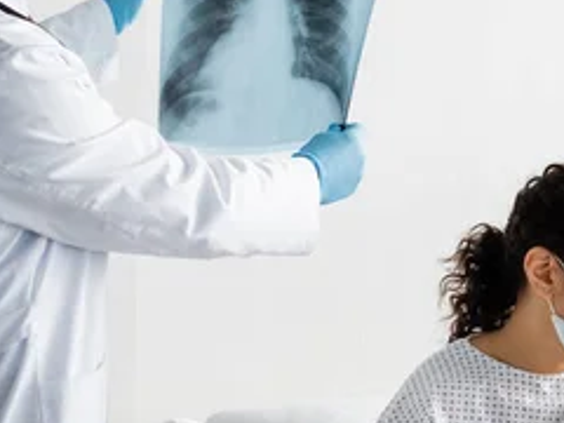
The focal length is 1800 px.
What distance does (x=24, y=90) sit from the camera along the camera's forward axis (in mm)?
1606

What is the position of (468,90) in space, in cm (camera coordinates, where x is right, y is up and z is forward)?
(31, 20, 298)

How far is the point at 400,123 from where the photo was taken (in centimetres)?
297

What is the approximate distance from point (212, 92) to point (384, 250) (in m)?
0.48

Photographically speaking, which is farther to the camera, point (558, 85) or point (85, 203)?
point (558, 85)

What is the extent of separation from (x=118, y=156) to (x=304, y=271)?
4.42ft

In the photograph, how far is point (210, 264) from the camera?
295 cm

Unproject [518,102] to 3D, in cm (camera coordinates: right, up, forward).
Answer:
(40, 18, 299)

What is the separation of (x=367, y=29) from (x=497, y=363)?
897 millimetres

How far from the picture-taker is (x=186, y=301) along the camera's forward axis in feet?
9.69

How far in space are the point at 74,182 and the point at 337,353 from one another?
4.67 ft

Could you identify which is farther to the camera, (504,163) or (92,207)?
(504,163)

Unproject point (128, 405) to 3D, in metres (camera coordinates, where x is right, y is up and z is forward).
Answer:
(-0.25, -0.32, 2.95)

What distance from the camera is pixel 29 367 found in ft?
5.48

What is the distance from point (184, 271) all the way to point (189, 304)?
0.05 metres

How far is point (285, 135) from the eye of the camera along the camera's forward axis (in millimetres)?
2603

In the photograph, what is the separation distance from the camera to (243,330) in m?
2.97

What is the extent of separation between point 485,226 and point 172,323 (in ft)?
2.54

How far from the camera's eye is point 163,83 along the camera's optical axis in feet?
8.81

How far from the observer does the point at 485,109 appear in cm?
298

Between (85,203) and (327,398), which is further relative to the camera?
(327,398)
